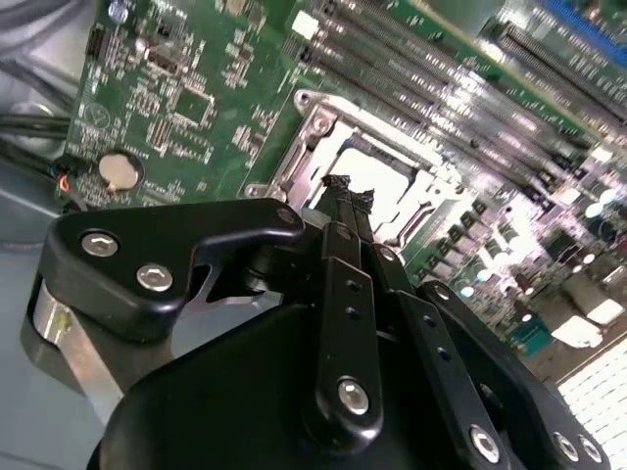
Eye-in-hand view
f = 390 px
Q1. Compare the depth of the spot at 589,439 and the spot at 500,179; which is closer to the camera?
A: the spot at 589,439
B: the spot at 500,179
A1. A

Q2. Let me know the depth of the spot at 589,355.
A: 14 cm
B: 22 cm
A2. B

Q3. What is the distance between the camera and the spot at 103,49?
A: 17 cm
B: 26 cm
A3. A

